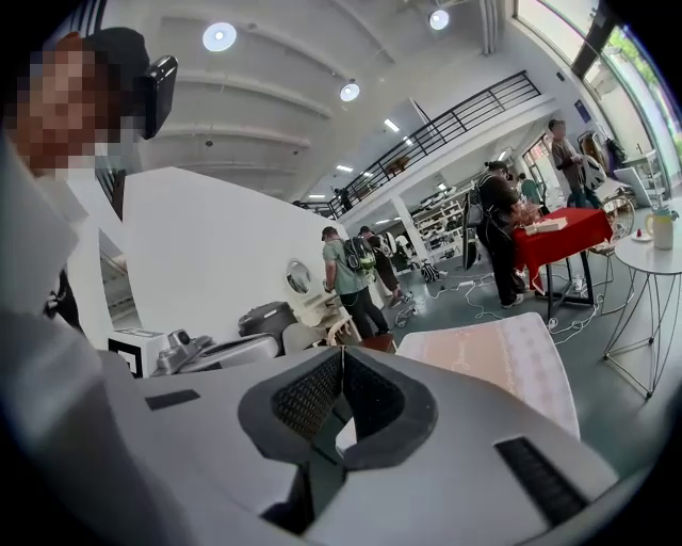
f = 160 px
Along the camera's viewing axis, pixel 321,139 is 4.69 meters out.
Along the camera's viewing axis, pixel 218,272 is 1.76 meters out.
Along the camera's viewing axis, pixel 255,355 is 0.14 meters out.
